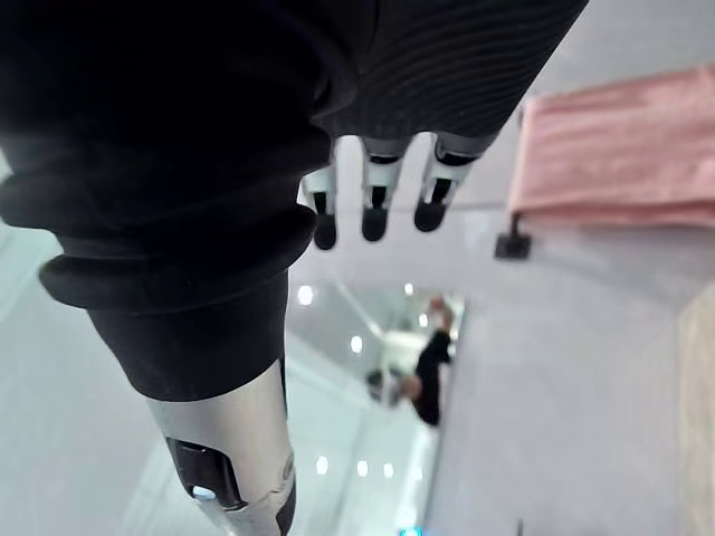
(1) Estimate how far from the lens the spot at pixel (623,444) is.
A: 23.4 cm B: 12.5 cm C: 43.5 cm D: 81.0 cm
Solution: C
(2) Estimate how far from the lens the spot at pixel (534,136) is.
A: 61.1 cm B: 16.2 cm C: 31.5 cm
Solution: A
(3) Estimate how far from the lens the spot at pixel (480,442) is.
A: 49.5 cm B: 6.1 cm C: 12.3 cm D: 24.7 cm
Solution: A
(4) Estimate how far from the lens the spot at pixel (584,262) is.
A: 25.6 cm B: 54.7 cm
Solution: B
(5) Estimate how far from the lens the spot at pixel (212,431) is.
A: 21.8 cm B: 13.3 cm
Solution: B
